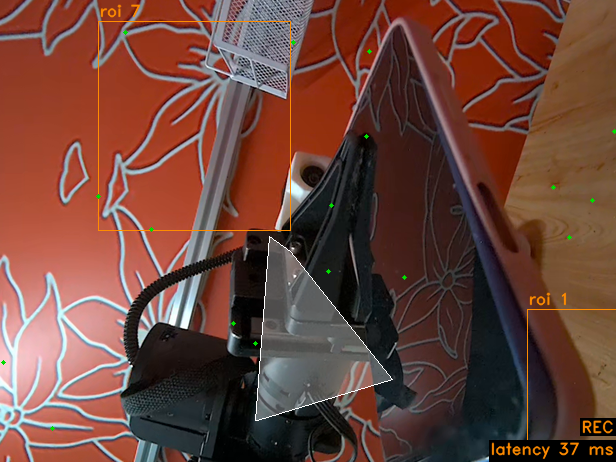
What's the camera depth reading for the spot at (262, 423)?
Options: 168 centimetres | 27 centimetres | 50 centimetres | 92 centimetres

27 centimetres

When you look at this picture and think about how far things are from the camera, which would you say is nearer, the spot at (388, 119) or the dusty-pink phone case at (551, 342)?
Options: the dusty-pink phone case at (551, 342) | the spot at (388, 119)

the dusty-pink phone case at (551, 342)

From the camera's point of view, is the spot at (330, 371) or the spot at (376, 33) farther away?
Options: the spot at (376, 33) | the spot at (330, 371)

the spot at (376, 33)

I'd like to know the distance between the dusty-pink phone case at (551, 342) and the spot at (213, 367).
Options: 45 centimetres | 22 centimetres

22 centimetres

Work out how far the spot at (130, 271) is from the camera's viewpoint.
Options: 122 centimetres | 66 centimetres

66 centimetres

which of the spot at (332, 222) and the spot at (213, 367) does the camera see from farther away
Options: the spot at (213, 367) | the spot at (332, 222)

the spot at (213, 367)

